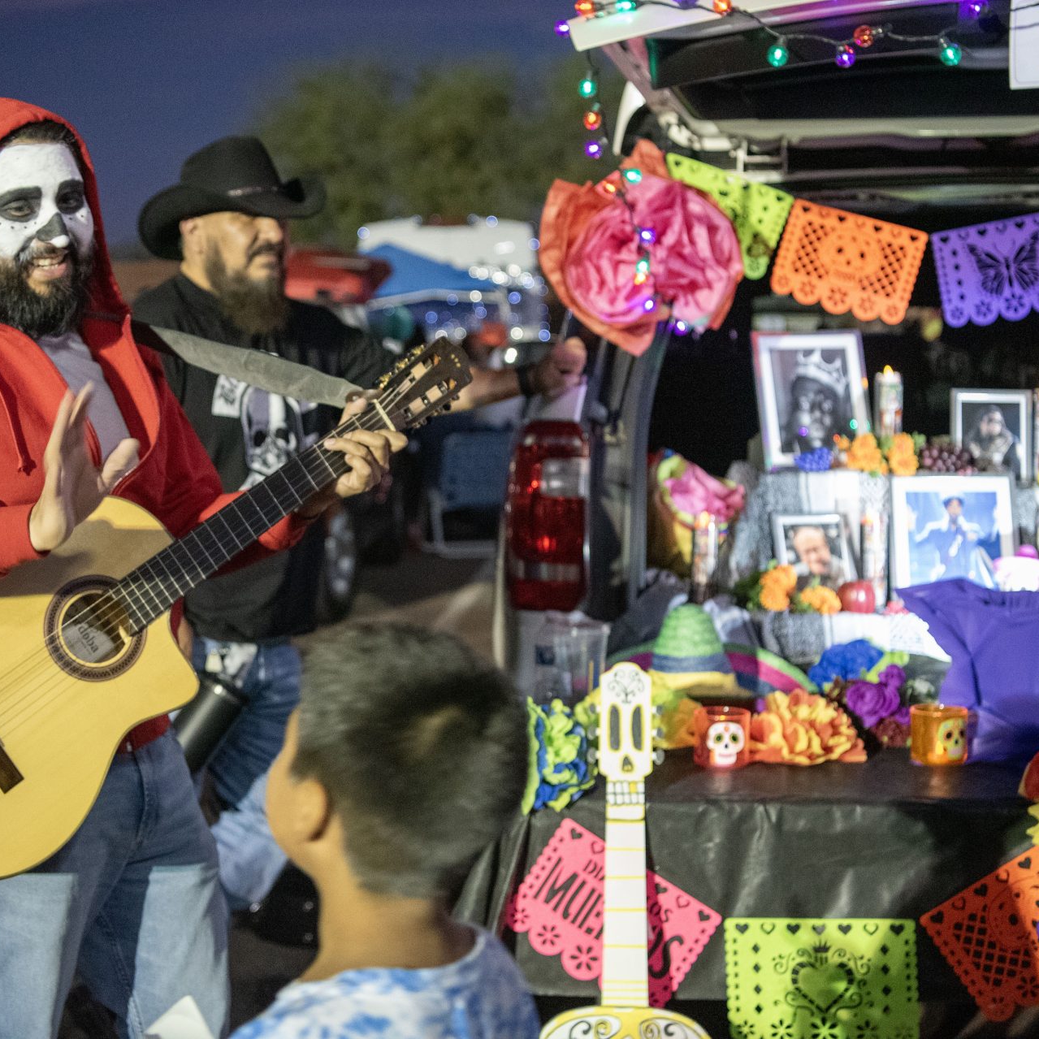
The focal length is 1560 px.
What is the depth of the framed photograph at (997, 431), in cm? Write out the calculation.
Edge pixels: (1017, 389), (1017, 485)
Actual size ≈ 30.6 cm
Size in the image = 485 − 389 = 96 px
Depth = focal length × actual size ÷ size in the image = 1560 × 30.6 ÷ 96 = 497.2 cm
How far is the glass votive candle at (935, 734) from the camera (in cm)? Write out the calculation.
Edge pixels: (939, 704), (939, 765)
Actual size ≈ 15.4 cm
Size in the image = 765 − 704 = 61 px
Depth = focal length × actual size ÷ size in the image = 1560 × 15.4 ÷ 61 = 393.8 cm
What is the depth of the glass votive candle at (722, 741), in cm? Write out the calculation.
Edge pixels: (722, 705), (722, 769)
Actual size ≈ 15.9 cm
Size in the image = 769 − 705 = 64 px
Depth = focal length × actual size ÷ size in the image = 1560 × 15.9 ÷ 64 = 387.6 cm
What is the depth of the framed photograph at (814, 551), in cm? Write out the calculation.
Edge pixels: (774, 550), (850, 550)
Actual size ≈ 23.9 cm
Size in the image = 850 − 774 = 76 px
Depth = focal length × actual size ÷ size in the image = 1560 × 23.9 ÷ 76 = 490.6 cm
